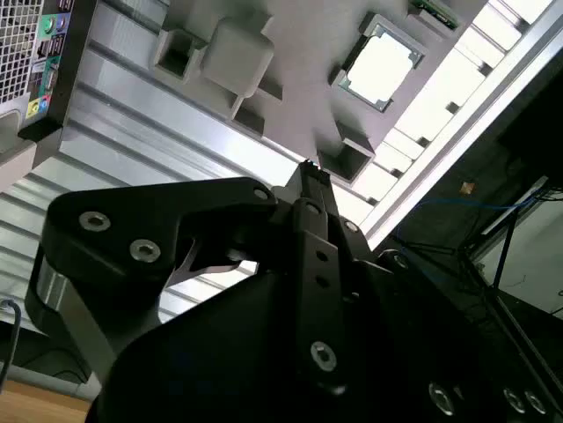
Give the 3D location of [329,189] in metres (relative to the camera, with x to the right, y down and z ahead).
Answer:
(0.023, -0.009, 0.160)

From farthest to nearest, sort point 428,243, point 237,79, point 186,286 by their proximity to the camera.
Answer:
point 428,243 > point 186,286 > point 237,79

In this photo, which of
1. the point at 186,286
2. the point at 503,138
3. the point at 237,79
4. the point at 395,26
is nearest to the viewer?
the point at 237,79

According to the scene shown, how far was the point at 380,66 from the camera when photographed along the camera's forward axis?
0.931 feet

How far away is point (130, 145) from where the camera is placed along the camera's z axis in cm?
34.3

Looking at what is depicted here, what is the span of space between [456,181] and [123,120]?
1.247 m

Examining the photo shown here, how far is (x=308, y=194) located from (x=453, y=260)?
146.9 cm

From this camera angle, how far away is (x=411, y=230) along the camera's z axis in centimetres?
140.4

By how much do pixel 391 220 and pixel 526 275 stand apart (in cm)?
132.5

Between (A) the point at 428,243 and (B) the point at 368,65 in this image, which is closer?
(B) the point at 368,65

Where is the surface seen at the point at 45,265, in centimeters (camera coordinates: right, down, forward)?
(-5.4, 1.3, 7.9)

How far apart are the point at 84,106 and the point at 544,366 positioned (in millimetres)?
1234

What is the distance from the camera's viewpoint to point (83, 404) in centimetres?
82.6

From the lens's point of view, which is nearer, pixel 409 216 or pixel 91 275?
pixel 91 275

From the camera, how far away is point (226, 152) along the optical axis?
34.7cm

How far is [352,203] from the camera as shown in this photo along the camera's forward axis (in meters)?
0.380

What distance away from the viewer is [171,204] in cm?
9.5

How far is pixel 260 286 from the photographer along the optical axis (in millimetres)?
85

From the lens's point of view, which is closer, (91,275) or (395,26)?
(91,275)

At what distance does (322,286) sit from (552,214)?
1459 mm

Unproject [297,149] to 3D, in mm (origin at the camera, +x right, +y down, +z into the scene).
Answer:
(17, -58, 340)

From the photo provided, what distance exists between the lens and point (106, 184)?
0.365 meters

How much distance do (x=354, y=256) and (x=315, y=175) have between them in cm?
5.9
